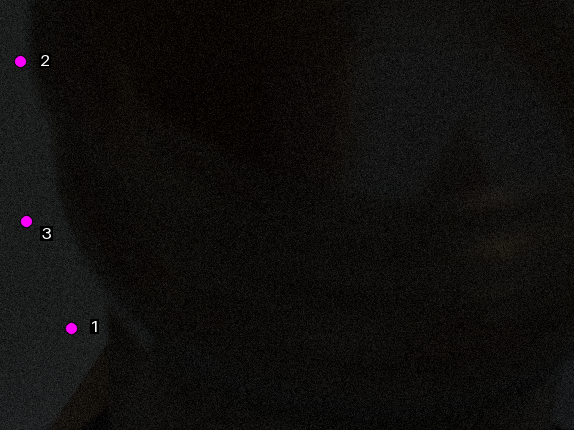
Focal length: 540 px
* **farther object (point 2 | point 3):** point 3
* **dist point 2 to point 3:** 0.087 m
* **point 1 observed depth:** 0.374 m
